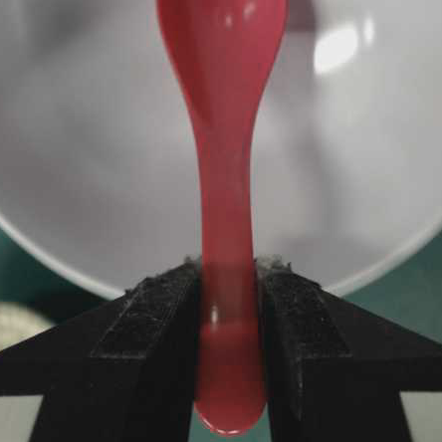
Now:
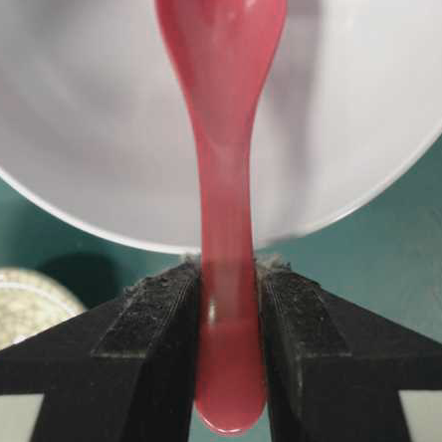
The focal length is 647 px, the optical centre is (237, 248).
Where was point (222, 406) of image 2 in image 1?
moved
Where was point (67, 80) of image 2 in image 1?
[71, 121]
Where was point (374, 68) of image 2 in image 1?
[380, 131]
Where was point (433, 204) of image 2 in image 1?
[426, 261]
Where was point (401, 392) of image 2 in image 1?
on the gripper
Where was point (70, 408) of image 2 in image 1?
on the gripper
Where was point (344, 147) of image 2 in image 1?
[346, 209]
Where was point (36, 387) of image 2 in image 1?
on the gripper
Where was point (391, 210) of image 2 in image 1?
hidden
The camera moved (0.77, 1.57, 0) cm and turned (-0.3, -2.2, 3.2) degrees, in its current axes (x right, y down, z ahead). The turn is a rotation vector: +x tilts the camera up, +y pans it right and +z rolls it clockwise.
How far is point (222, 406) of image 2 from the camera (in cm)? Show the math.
Match in image 1: it moved, so can't triangulate
Estimated depth ≈ 15.1 cm
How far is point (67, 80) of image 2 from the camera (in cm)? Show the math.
Match in image 1: (71, 121)
Lens distortion: small
Without the rotation = (71, 121) rotated by (0.3, 2.2, -3.2) degrees = (90, 127)
Parallax in y = 127 - 80 = 47 px
Pixels from centre = 127 - 248 = -121 px
Depth = (focal length · move down - pixels from centre · move ahead) / parallax = (647 · 1.57 - (-121) · 0) / 47 = (1015.79 - 0) / 47 = 1015.79 / 47 = 21.6 cm
